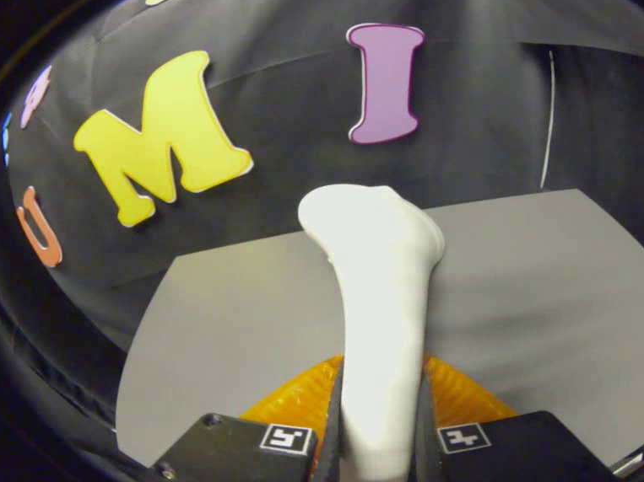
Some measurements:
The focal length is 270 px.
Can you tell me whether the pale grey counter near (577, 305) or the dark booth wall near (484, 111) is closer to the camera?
The pale grey counter.

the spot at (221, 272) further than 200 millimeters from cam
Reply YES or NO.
YES.

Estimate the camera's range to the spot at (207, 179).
493 millimeters.

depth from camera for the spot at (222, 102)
395 millimeters.

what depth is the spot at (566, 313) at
117 millimeters.

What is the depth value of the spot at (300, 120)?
449 millimeters.

